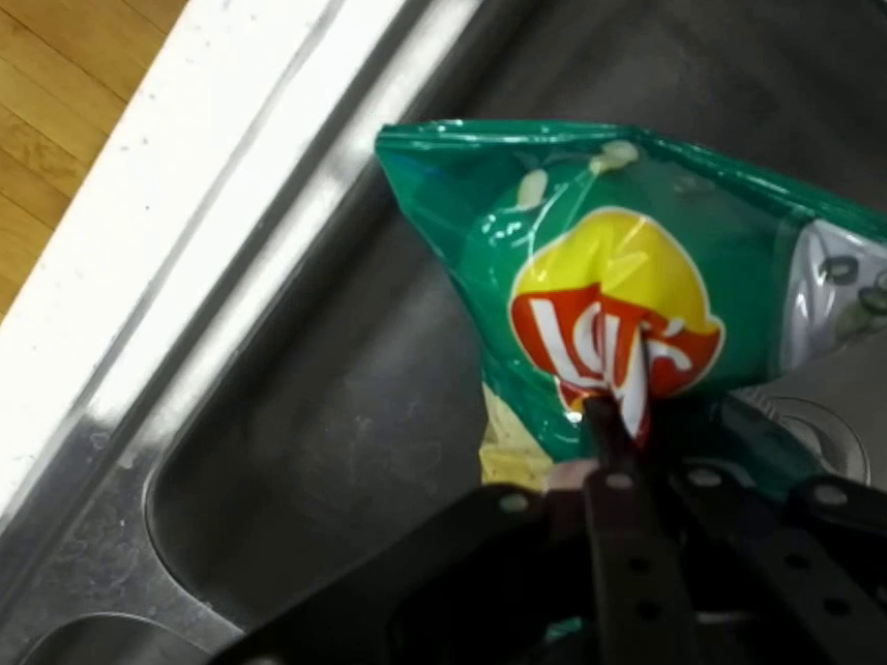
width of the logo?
Best guess: 3.5 cm.

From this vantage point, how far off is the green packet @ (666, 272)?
Around 13.9 cm.

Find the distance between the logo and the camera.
Looks like 14.2 cm.

